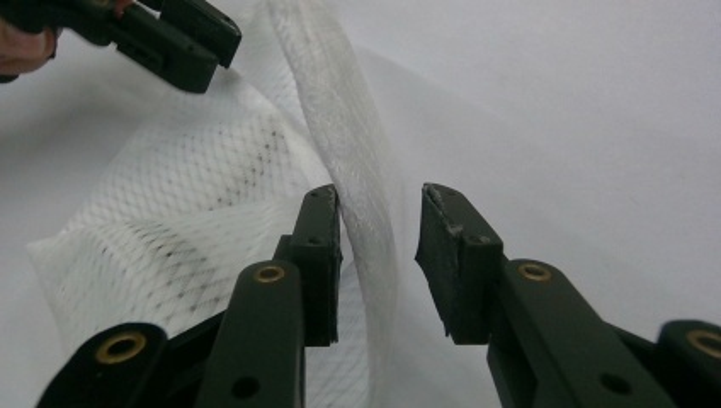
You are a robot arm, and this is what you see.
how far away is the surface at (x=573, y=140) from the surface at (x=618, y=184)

30 millimetres

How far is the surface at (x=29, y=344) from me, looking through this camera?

192 millimetres

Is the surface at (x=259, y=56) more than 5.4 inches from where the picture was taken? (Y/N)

Y

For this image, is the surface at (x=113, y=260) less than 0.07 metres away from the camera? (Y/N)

N

